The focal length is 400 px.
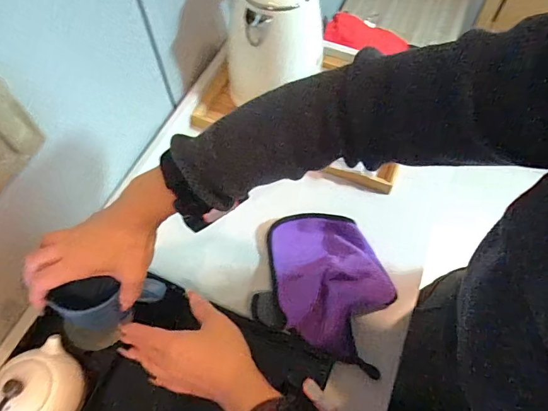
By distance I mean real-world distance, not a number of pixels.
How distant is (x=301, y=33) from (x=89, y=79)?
0.937 feet

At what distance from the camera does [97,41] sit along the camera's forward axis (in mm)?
493

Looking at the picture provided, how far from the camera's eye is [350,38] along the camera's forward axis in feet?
2.812

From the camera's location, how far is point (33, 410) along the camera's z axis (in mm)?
376

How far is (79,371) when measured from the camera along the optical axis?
414 mm

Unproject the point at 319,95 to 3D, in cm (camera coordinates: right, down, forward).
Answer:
(3.7, -8.8, 32.4)

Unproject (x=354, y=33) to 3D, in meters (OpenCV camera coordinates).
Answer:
(0.174, -0.371, 0.871)

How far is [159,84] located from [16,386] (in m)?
0.394

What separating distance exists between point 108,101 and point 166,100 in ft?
0.255

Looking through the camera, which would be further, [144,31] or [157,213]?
[144,31]

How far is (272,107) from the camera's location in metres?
0.335

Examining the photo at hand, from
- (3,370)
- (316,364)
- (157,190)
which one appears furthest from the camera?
(316,364)

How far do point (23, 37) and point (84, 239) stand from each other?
28.4 centimetres

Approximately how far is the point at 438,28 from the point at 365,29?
0.783m

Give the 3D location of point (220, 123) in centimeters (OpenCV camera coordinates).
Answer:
(-4.5, -6.9, 33.9)

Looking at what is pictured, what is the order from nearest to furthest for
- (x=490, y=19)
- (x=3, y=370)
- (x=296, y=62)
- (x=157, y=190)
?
(x=157, y=190)
(x=3, y=370)
(x=296, y=62)
(x=490, y=19)

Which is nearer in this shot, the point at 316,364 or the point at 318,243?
the point at 316,364

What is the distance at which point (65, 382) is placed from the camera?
1.311 ft

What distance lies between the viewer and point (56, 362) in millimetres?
400

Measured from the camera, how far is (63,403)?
39.3cm

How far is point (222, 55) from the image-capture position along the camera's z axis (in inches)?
25.58

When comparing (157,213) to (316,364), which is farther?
(316,364)

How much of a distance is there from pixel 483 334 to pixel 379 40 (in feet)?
2.523
